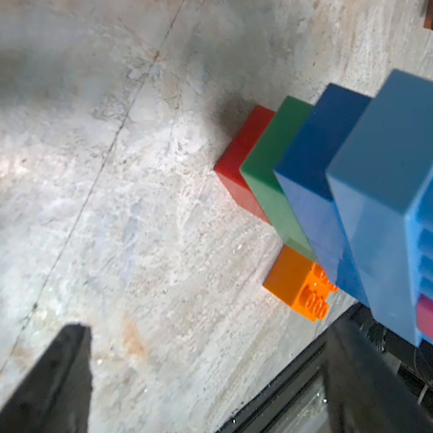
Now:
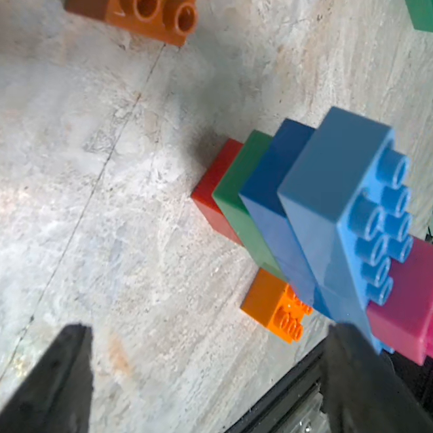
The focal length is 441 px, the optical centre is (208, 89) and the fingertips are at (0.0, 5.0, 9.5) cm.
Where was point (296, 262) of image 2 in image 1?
[335, 246]
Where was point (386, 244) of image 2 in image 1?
out of view
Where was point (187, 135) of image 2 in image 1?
[211, 100]
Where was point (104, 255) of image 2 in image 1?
[117, 235]
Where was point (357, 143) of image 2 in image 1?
[430, 118]
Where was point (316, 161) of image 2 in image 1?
[376, 138]
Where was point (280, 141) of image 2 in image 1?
[323, 111]
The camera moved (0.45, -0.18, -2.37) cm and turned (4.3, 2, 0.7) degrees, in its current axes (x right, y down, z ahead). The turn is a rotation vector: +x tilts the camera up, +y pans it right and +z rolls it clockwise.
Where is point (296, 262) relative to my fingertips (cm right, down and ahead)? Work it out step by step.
Match in image 1: (335, 246)
Lens distortion: small
Corrected for the turn = (335, 246) rotated by (-4.3, -2, -0.7) degrees = (324, 281)
Parallax in x = 324 − 296 = 28 px
Pixels from centre = 324 − 208 = 116 px
Depth = (focal length × move right − pixels from centre × move ahead) / parallax = (441 × 0.45 − 116 × (-2.37)) / 28 = (198.45 − (-274.92)) / 28 = 473.37 / 28 = 16.9 cm
Right of the camera ≈ 3.4 cm
Down from the camera ≈ 6.2 cm
Offset = (right, down, depth) − fingertips = (3.4, 6.2, 16.9) − (0.0, 5.0, 9.5) = (3.4, 1.2, 7.4) cm
Between the fingers? no
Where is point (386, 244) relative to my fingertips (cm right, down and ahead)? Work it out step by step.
Match in image 1: out of view, so can't triangulate
Depth ≈ 13.7 cm
Right of the camera ≈ 5.6 cm
Down from the camera ≈ 4.5 cm
Offset = (right, down, depth) − fingertips = (5.6, 4.5, 13.7) − (0.0, 5.0, 9.5) = (5.6, -0.5, 4.2) cm
Between the fingers? no
